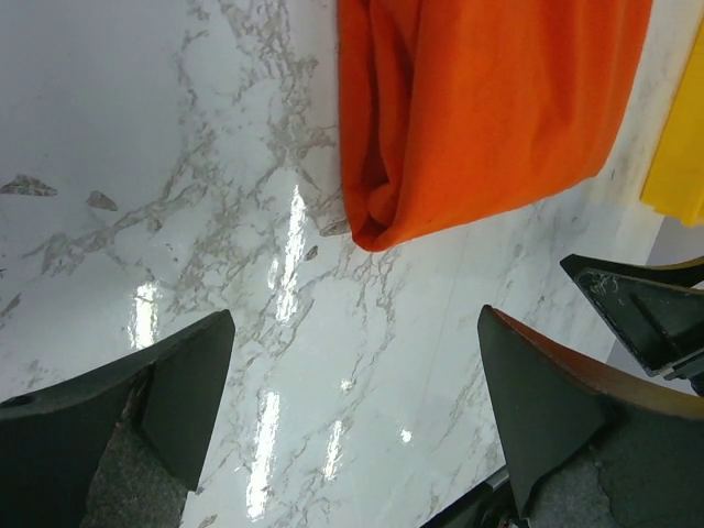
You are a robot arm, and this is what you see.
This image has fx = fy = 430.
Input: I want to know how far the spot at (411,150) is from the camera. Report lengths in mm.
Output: Around 170 millimeters.
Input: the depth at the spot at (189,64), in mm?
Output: Approximately 143 millimeters.
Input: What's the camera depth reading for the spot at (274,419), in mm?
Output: 229 millimeters.
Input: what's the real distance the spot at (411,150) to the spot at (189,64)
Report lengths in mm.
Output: My estimate is 85 millimeters.
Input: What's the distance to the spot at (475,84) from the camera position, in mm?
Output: I'd estimate 170 millimeters.
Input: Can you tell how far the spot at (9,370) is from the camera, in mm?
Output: Depth: 138 millimeters.
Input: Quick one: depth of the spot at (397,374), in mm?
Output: I'd estimate 293 millimeters.
